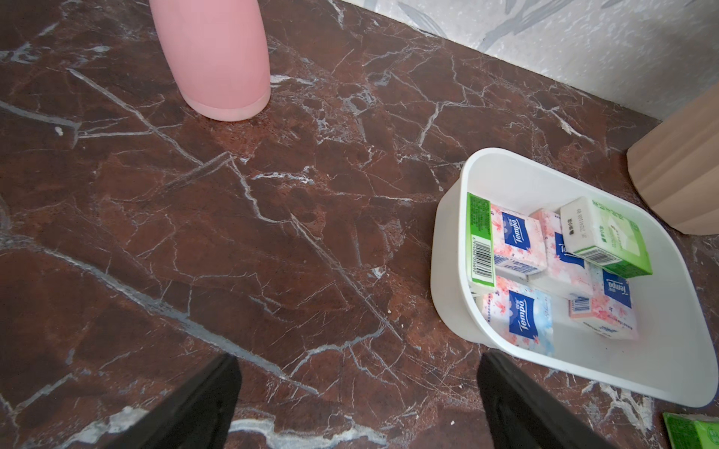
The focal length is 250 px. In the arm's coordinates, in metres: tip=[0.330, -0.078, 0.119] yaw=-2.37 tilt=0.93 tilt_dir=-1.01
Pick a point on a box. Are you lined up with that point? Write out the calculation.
Box: pixel (448, 233)
Going straight down, the gripper lands at: (318, 356)
Offset right in the picture ≈ 0.094 m
Offset up in the picture ≈ 0.085 m
Picture right, in the arm's axes = (cos(yaw), sin(yaw)) = (cos(-2.37), sin(-2.37)) = (-0.717, -0.697)
Picture up, in the arm's axes = (-sin(yaw), cos(yaw)) = (0.697, -0.717)
Move = offset right * picture right + offset up * picture up = 0.094 * (-0.717, -0.697) + 0.085 * (0.697, -0.717) = (-0.008, -0.126) m
Goal = tip + move = (0.330, -0.078) + (-0.008, -0.126) = (0.322, -0.204) m
Length of the move = sqrt((-0.008)^2 + (-0.126)^2) = 0.126 m
Lined up (within 0.02 m)? 0.126 >= 0.02, so no
